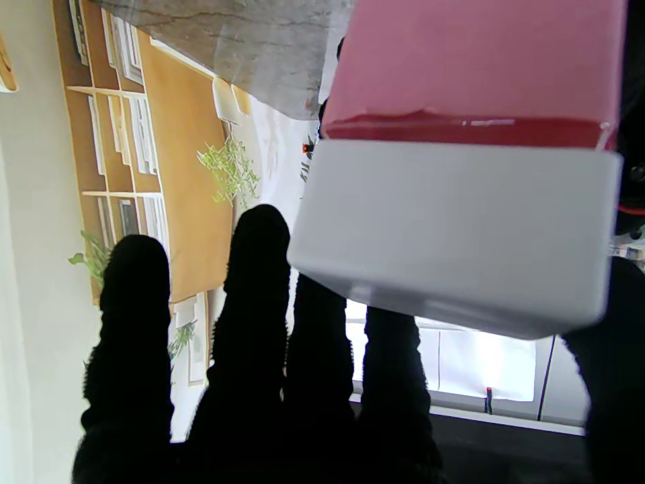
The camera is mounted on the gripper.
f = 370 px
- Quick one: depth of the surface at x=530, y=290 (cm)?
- Approximately 6.9cm.
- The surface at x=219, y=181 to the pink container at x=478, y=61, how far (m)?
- roughly 0.538m
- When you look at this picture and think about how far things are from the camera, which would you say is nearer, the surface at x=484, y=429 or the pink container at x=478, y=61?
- The pink container at x=478, y=61 is in front.
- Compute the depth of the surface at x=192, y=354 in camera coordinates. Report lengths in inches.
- Estimated at 20.4in.
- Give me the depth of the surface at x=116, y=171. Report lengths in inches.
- 15.9in from the camera.
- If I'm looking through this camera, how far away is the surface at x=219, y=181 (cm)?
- The depth is 57.7cm.
